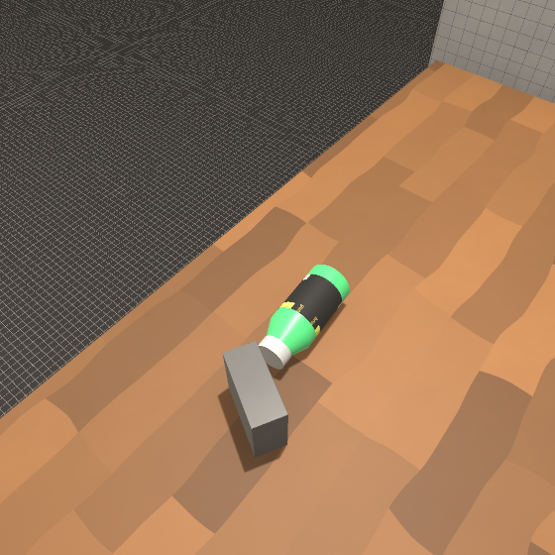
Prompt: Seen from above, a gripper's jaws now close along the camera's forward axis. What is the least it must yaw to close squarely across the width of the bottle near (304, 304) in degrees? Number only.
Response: 55

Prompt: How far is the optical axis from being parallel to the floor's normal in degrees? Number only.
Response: 38

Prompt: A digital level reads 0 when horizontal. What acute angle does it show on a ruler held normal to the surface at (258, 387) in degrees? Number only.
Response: 90

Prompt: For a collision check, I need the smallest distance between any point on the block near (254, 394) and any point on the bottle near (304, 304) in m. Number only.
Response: 0.012

